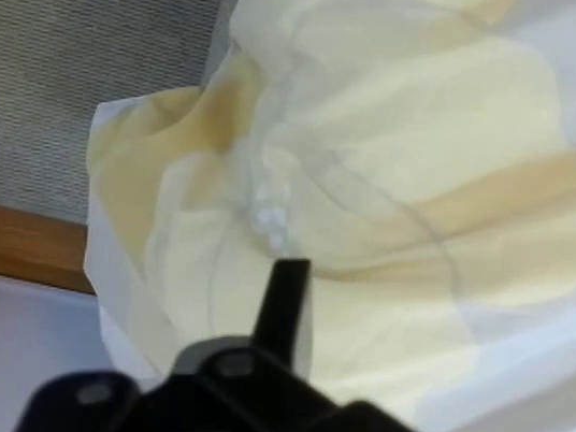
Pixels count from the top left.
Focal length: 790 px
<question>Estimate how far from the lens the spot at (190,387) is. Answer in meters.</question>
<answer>0.116 meters</answer>
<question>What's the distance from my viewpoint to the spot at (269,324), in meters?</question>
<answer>0.130 meters</answer>
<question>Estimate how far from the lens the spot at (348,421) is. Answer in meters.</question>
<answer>0.095 meters</answer>
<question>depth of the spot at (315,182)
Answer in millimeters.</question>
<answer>426 millimeters</answer>
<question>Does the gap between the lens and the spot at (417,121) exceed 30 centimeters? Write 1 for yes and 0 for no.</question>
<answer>1</answer>
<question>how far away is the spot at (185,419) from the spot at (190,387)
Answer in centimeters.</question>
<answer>0.5 centimeters</answer>
